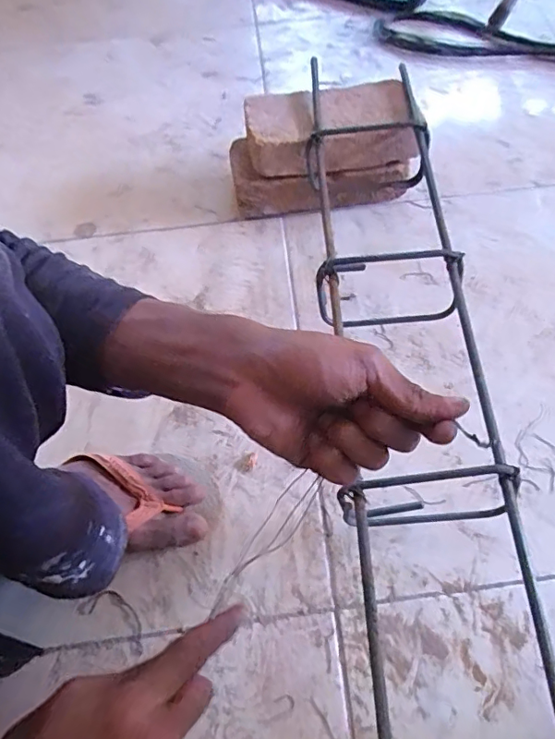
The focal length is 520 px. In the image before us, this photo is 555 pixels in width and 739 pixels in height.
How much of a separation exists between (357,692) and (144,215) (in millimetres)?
604

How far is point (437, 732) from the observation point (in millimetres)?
370

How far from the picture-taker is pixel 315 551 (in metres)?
0.46

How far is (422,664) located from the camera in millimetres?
399

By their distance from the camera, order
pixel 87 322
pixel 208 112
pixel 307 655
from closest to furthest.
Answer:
pixel 87 322, pixel 307 655, pixel 208 112

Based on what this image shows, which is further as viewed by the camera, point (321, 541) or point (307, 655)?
point (321, 541)

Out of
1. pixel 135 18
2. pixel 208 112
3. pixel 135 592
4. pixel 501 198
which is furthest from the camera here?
pixel 135 18

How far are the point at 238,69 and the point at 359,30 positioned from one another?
0.21 meters

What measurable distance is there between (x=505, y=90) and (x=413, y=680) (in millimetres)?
820

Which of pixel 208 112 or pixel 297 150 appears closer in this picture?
pixel 297 150

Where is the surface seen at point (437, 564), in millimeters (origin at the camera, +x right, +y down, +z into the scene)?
(144, 176, 443)

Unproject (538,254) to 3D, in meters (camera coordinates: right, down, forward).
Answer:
(0.322, -0.139, 0.634)

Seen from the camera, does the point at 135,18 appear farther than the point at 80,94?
Yes

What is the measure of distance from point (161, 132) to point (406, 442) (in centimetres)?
65.8

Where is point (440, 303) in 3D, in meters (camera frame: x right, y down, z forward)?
(0.195, -0.076, 0.617)

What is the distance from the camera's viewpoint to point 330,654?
413mm

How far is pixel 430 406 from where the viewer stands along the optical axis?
0.847 ft

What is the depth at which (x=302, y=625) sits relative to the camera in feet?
1.41

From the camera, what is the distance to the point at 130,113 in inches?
32.39

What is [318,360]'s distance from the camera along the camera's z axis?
257 millimetres

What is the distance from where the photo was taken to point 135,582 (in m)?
0.47

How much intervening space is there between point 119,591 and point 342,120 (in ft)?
1.82

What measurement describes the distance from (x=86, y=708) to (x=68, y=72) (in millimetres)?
921
